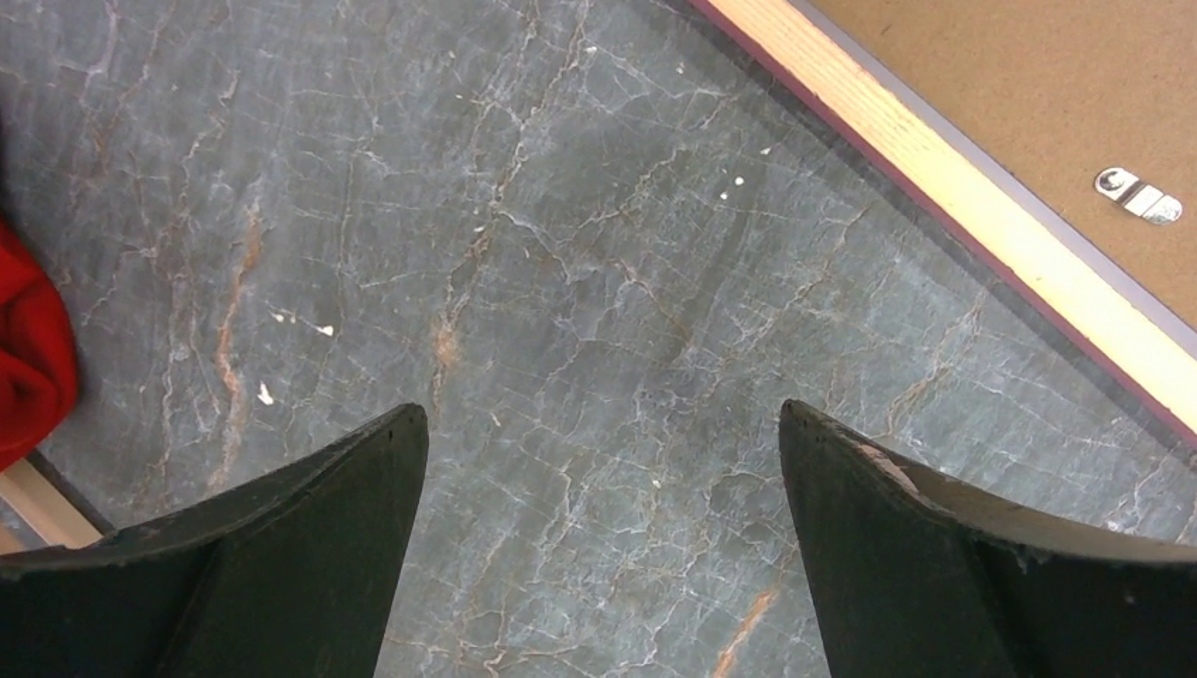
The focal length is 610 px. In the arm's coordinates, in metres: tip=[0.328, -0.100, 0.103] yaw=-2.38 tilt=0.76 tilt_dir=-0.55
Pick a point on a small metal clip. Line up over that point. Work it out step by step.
Small metal clip: at (1145, 201)
Spot straight below the gripper: (658, 354)
Offset right in the picture ≈ 0.154 m
Offset up in the picture ≈ 0.055 m
Picture right, in the arm's axes = (cos(yaw), sin(yaw)) = (cos(-2.38), sin(-2.38)) = (-0.724, -0.690)
Picture up, in the arm's axes = (-sin(yaw), cos(yaw)) = (0.690, -0.724)
Move = offset right · picture right + offset up · picture up = 0.154 · (-0.724, -0.690) + 0.055 · (0.690, -0.724) = (-0.074, -0.146) m
Goal = tip + move = (0.328, -0.100) + (-0.074, -0.146) = (0.254, -0.246) m
Length of the move = √((-0.074)² + (-0.146)²) = 0.164 m
Lined up before the move (within 0.02 m)? 0.164 ≥ 0.02, so no
